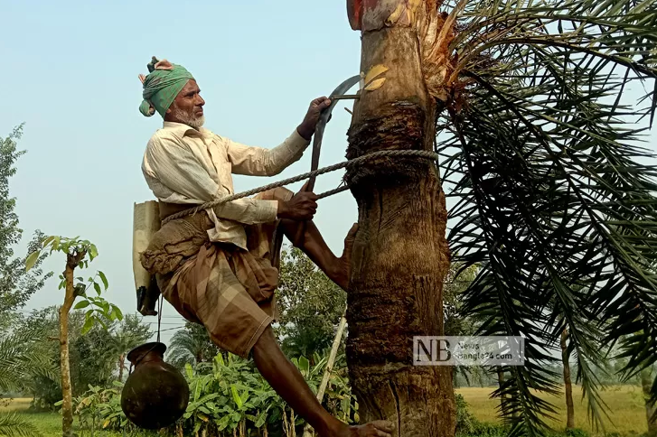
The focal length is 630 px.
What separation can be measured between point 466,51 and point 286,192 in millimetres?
1086

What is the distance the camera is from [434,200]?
2453 mm

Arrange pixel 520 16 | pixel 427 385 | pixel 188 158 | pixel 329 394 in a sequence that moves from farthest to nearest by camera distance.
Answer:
1. pixel 329 394
2. pixel 520 16
3. pixel 188 158
4. pixel 427 385

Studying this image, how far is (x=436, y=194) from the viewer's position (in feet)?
8.14

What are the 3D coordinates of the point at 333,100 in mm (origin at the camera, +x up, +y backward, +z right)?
(520, -2791, 20)

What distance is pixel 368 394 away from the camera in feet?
7.36

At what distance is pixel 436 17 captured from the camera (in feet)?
9.12

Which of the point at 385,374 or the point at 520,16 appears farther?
the point at 520,16

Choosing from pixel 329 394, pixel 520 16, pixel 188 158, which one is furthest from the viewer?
pixel 329 394

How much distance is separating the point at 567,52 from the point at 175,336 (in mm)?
12376

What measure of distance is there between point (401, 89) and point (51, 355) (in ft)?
30.9

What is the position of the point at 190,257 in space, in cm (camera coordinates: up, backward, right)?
(-17, -277, -60)

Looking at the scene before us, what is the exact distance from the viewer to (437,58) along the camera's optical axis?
2.72 metres

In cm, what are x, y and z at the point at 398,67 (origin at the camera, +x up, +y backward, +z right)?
(60, -253, 28)

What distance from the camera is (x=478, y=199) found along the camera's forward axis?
12.5 ft

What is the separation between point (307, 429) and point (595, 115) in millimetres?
4571

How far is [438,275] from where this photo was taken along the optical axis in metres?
2.34

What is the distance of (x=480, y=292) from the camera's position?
12.6 feet

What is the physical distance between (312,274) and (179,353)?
522cm

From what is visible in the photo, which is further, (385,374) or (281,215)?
(281,215)

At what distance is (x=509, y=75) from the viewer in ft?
12.4

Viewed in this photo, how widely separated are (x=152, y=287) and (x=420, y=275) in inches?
56.5
